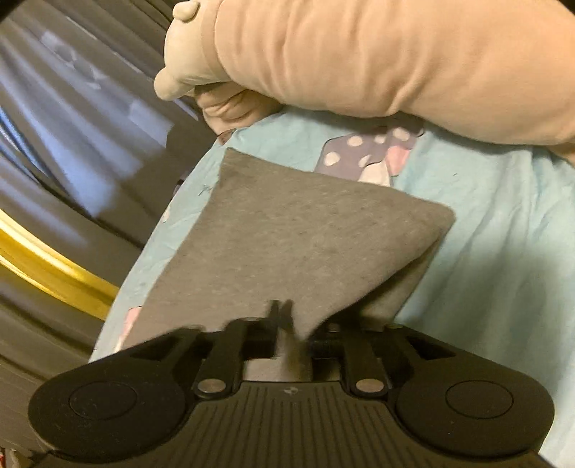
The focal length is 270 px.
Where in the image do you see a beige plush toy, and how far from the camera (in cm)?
(377, 61), 14.4 cm

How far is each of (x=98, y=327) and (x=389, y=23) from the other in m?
1.480

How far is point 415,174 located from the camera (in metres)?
0.176

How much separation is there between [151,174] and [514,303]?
1313 mm

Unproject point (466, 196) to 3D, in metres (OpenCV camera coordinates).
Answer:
(0.115, -0.032, 0.147)

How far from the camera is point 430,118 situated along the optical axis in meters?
0.157

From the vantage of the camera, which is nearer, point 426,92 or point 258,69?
point 426,92

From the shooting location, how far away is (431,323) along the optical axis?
0.125 metres

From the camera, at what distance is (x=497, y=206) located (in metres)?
0.128

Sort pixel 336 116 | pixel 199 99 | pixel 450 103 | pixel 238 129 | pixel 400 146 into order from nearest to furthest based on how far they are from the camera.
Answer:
1. pixel 450 103
2. pixel 400 146
3. pixel 336 116
4. pixel 199 99
5. pixel 238 129

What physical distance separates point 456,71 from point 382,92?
0.062 meters

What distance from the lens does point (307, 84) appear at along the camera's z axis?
0.197 metres

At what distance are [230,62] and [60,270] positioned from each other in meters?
1.215

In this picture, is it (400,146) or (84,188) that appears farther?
(84,188)

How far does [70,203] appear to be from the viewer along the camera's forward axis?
850 millimetres

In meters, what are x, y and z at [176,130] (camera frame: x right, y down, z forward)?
(-0.543, -0.543, 1.113)

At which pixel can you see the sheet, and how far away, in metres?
[503,252], 0.115 metres

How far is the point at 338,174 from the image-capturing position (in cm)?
23.0

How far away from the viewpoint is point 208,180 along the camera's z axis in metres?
0.419

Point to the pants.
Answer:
[295, 245]
